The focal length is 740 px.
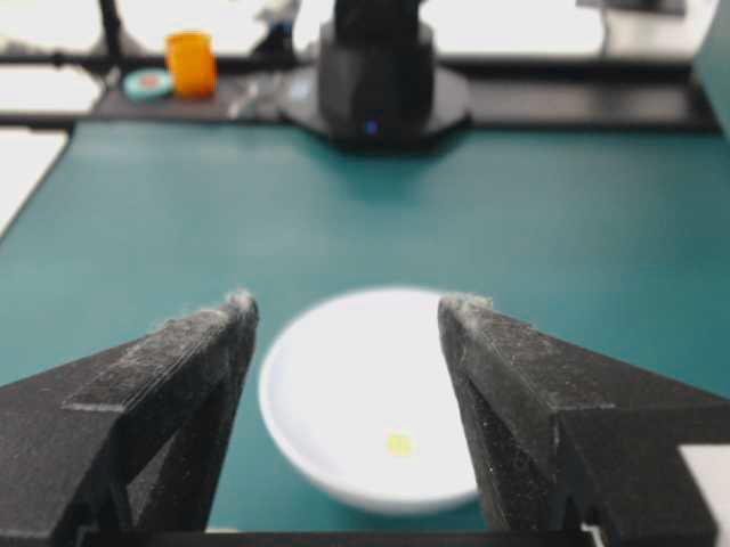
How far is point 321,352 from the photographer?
0.453 metres

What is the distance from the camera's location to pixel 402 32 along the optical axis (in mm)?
714

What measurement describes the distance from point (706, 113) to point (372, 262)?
480 millimetres

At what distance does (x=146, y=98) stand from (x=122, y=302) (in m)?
0.374

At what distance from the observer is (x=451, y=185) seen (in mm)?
703

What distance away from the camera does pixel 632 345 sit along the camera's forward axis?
52.8 centimetres

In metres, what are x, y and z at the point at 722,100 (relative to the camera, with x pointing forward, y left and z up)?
(0.785, -0.384, 0.194)

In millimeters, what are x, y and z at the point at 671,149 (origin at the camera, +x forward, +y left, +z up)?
(770, -323, 140)

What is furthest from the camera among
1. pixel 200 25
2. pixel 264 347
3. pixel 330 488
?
pixel 200 25

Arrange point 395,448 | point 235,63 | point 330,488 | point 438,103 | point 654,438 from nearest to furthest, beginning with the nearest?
point 654,438
point 330,488
point 395,448
point 438,103
point 235,63

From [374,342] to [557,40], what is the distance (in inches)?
27.71

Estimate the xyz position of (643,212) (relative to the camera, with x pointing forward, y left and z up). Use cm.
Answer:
(67.1, -25.7, 6.5)

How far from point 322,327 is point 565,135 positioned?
45.9 centimetres

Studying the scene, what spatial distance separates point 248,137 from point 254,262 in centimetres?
22.7

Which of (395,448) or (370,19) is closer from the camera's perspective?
(395,448)

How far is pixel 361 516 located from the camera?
1.361ft

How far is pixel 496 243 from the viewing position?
62.6 cm

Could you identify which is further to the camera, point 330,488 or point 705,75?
point 705,75

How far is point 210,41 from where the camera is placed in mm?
855

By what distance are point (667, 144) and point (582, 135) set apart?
8.8 cm

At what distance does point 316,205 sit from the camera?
670mm

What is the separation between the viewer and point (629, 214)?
0.667 metres

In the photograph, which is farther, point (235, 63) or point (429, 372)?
point (235, 63)
